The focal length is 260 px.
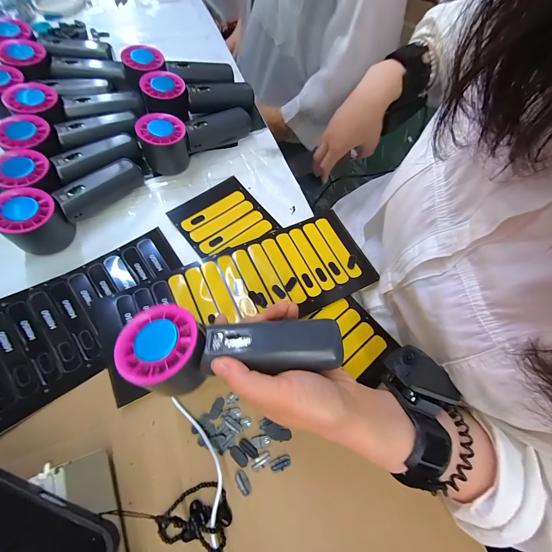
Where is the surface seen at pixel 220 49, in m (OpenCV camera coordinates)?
(-0.107, -0.432, 0.506)

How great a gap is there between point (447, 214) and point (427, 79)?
23.2 centimetres

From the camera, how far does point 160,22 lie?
19.52 inches

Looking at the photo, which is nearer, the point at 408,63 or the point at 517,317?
the point at 517,317

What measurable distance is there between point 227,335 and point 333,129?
0.334 meters

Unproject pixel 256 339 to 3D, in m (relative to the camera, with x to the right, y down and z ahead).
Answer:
(-0.014, 0.047, 0.196)

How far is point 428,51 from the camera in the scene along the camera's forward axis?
30.5 cm

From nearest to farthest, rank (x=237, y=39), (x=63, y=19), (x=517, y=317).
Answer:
1. (x=517, y=317)
2. (x=63, y=19)
3. (x=237, y=39)

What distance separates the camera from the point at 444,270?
212 mm

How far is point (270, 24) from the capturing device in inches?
19.16

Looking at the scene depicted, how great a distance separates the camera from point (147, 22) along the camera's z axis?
0.495 m

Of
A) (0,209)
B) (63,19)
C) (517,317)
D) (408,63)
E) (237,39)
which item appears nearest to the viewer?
(517,317)

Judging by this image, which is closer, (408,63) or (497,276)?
(497,276)

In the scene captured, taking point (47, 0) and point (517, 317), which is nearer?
point (517, 317)

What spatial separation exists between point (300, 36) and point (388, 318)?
1.694ft

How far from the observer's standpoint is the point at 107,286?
0.291 m

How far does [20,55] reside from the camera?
1.174 ft

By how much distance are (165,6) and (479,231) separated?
69.2cm

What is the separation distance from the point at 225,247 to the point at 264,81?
458mm

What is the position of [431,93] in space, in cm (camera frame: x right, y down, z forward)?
(20.8, -24.4, 35.4)

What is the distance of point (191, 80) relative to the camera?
15.78 inches

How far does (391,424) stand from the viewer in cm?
19.1

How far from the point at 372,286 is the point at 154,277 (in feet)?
0.838
